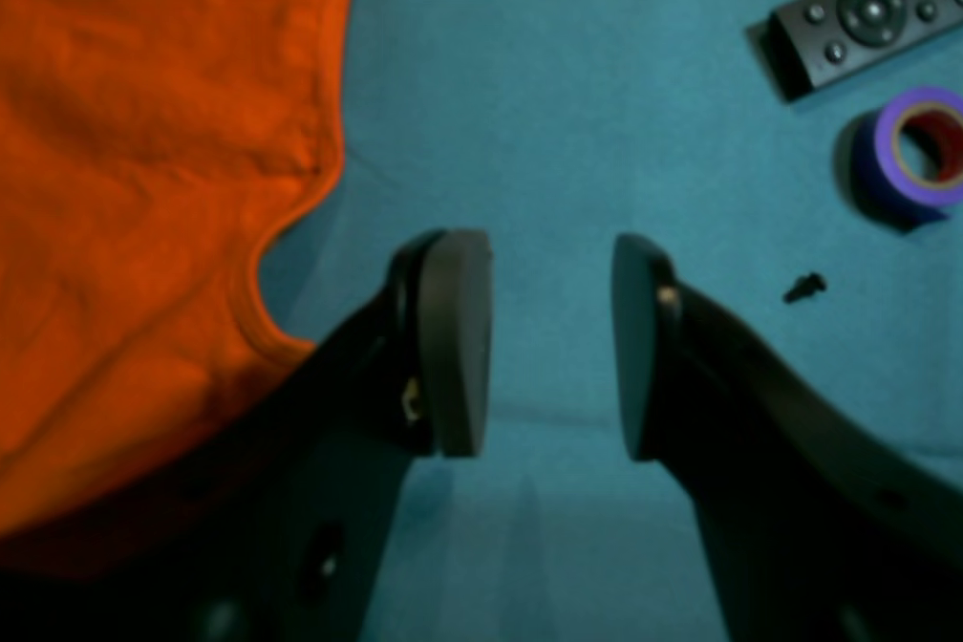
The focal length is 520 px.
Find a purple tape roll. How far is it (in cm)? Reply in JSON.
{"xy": [930, 110], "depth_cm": 21.7}
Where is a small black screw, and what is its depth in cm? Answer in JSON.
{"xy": [810, 282], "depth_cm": 22.0}
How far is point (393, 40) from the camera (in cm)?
21.7
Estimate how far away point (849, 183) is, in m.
0.23
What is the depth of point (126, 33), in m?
0.20
